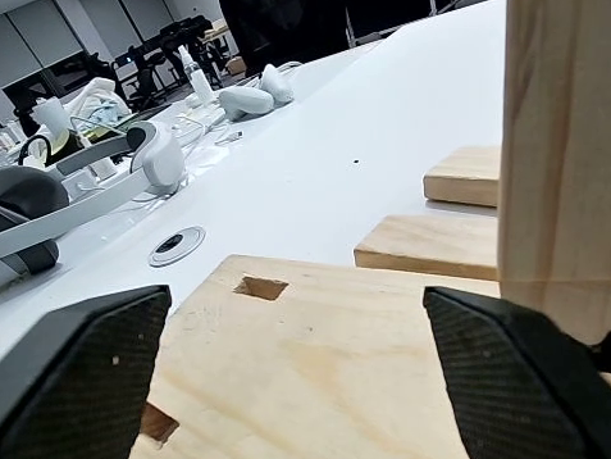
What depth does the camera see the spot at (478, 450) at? roughly 2.8 in
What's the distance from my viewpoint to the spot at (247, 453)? roughly 5.1 in
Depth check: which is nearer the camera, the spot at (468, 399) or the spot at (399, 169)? the spot at (468, 399)
